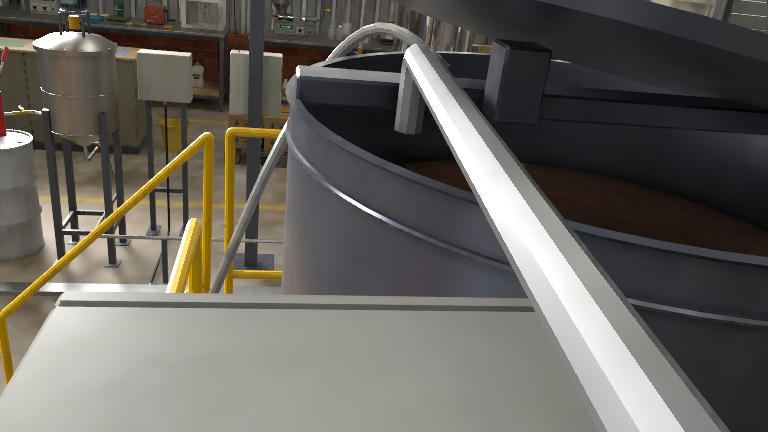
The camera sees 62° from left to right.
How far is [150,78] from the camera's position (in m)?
4.027

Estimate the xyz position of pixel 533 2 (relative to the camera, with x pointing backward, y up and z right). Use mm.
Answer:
(-474, 158, 111)

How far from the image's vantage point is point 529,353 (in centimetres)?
32.9

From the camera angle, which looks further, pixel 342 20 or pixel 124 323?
pixel 342 20

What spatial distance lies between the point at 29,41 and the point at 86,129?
2714mm

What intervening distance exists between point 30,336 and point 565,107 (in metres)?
3.347

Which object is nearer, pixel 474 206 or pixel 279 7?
pixel 474 206

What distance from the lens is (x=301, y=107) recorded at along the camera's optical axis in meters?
0.649

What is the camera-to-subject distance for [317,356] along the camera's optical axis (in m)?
0.308

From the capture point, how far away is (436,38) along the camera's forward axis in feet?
12.009

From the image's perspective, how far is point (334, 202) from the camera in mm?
581

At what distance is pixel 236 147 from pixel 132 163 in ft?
2.988

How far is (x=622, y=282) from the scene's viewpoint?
1.449 feet

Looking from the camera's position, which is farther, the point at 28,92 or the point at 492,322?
the point at 28,92

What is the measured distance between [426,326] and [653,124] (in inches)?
20.86

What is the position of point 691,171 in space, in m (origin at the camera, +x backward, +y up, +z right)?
(-1.086, 0.076, 0.522)

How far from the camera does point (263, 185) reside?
1.082 metres

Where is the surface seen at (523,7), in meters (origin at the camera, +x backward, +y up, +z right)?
(-0.519, 0.169, 0.113)

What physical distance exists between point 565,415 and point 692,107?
1.909 ft

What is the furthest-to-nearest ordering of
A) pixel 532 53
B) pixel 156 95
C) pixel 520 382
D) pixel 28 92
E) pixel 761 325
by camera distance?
1. pixel 28 92
2. pixel 156 95
3. pixel 532 53
4. pixel 761 325
5. pixel 520 382

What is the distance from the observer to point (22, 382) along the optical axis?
270 mm

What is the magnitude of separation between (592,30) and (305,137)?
27.7 cm

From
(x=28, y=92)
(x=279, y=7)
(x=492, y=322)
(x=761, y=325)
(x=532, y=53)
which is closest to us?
(x=492, y=322)
